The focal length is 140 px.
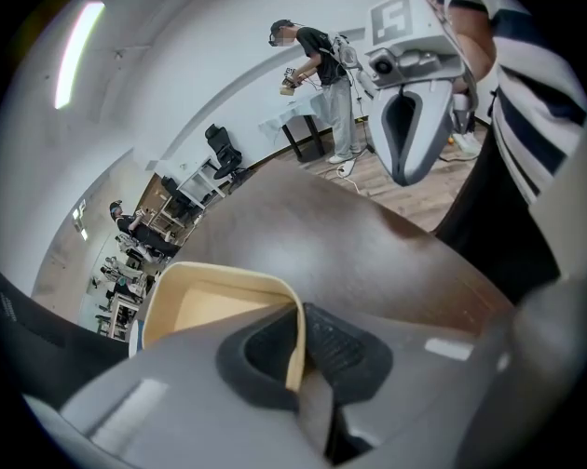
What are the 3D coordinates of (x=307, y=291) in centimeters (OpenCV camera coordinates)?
(1.5, 6.2, 14.4)

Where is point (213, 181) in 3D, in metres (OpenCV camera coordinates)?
(-1.726, -1.137, 2.712)

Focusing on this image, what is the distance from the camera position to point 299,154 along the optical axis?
6.545 ft

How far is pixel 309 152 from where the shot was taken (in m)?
1.98

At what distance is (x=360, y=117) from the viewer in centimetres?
176.3

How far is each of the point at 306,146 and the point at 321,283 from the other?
2537mm

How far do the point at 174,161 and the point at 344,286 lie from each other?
3.72m

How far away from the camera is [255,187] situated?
0.34 m

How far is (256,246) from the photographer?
219 millimetres

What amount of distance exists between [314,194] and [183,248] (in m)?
0.43

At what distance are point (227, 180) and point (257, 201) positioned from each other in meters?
3.09

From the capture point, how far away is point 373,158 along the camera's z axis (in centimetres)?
132.8

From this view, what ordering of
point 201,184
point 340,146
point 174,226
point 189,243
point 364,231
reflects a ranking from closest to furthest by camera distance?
point 364,231 < point 189,243 < point 340,146 < point 201,184 < point 174,226

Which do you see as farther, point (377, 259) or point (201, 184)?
point (201, 184)

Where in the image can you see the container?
(219, 299)

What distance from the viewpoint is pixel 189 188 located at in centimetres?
283.1

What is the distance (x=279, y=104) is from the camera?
66.54 inches

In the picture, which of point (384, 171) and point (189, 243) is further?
point (384, 171)
